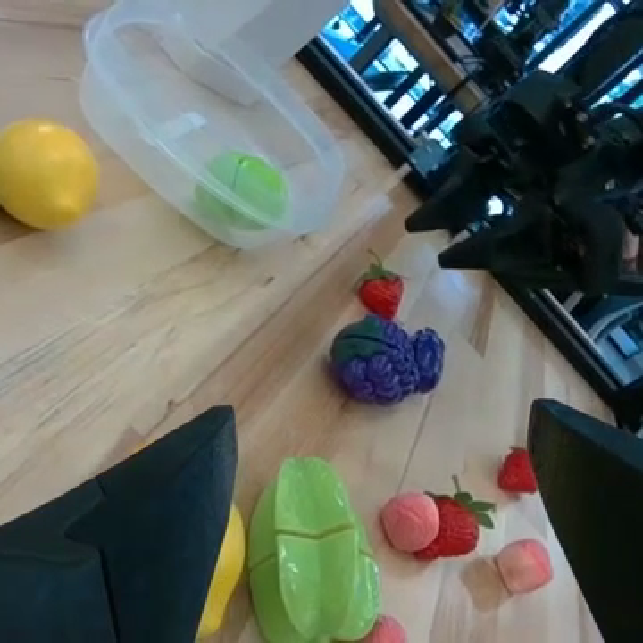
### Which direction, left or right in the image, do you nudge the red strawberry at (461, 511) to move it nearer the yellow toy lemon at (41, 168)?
left

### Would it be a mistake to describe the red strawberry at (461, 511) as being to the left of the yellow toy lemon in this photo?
yes

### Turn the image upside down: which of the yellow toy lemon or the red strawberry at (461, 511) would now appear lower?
the yellow toy lemon

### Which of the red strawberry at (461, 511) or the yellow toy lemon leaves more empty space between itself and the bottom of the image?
the yellow toy lemon

